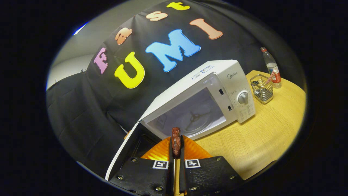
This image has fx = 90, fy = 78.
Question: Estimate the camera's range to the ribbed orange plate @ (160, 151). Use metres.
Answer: Approx. 0.090 m.

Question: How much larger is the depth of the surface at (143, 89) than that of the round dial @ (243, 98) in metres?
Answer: Approx. 0.506 m.

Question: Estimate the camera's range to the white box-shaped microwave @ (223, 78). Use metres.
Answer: Approx. 0.182 m.

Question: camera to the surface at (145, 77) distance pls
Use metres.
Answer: Approx. 0.663 m.

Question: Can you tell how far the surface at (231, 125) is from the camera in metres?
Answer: Approx. 0.286 m.

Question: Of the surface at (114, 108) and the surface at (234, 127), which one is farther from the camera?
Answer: The surface at (114, 108).

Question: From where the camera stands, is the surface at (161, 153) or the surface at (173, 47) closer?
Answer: The surface at (161, 153).

